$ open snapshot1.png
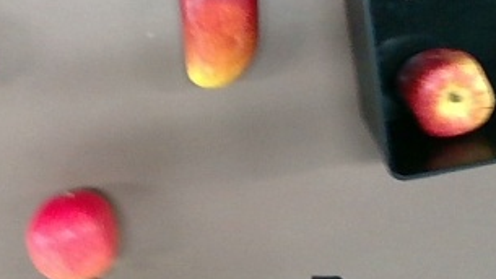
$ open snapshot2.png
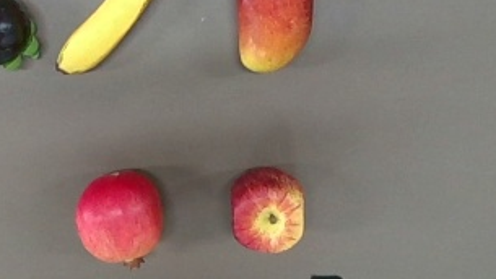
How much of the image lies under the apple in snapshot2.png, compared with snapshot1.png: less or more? less
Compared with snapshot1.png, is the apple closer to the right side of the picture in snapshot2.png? no
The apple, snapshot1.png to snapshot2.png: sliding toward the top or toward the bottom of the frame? toward the bottom
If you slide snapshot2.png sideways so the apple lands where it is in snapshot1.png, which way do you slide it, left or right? right
